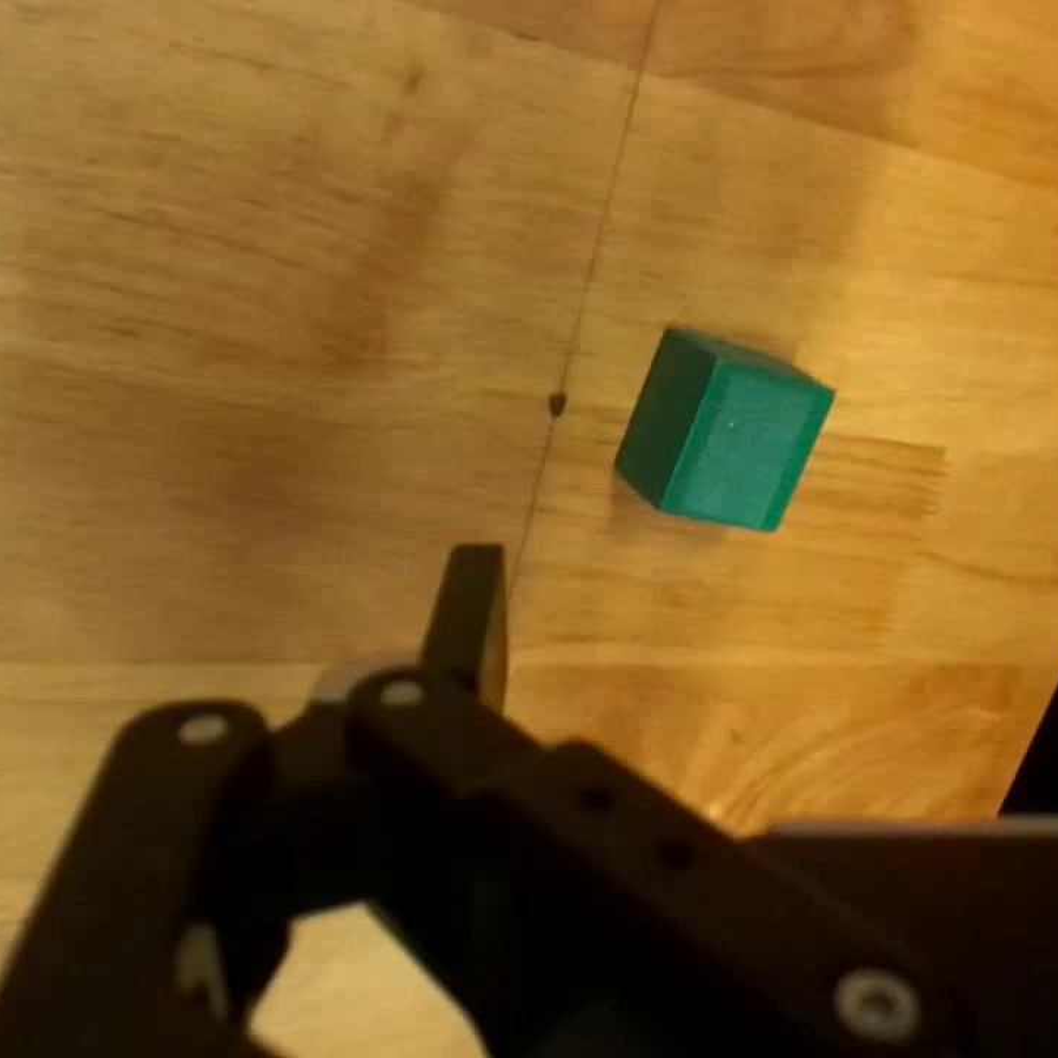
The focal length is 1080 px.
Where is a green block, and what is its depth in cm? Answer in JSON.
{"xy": [729, 428], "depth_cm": 30.0}
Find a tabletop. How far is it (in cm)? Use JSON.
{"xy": [178, 296], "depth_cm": 25.6}
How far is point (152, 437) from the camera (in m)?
0.266
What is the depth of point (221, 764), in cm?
10.0
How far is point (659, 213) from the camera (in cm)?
29.9
